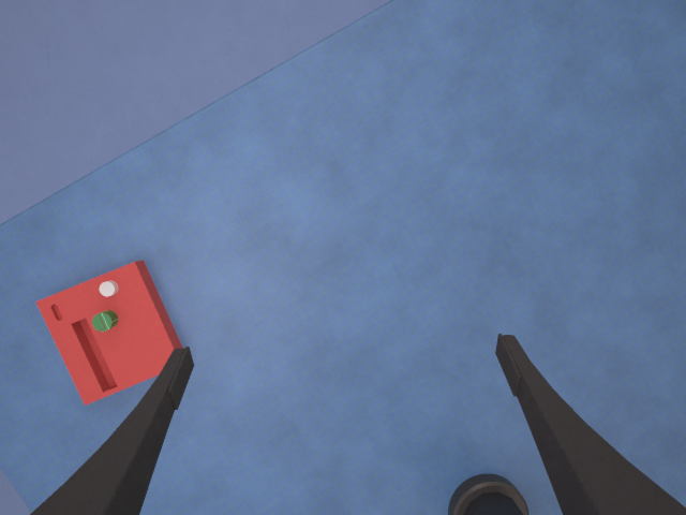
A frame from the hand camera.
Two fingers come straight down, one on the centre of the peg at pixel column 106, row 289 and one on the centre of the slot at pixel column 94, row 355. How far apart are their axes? 7.3 centimeters
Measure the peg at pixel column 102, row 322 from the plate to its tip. 1.5 centimeters
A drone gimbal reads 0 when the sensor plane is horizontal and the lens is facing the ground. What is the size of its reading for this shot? 5°
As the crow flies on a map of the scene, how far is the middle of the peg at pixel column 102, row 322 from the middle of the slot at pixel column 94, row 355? 4.1 centimeters
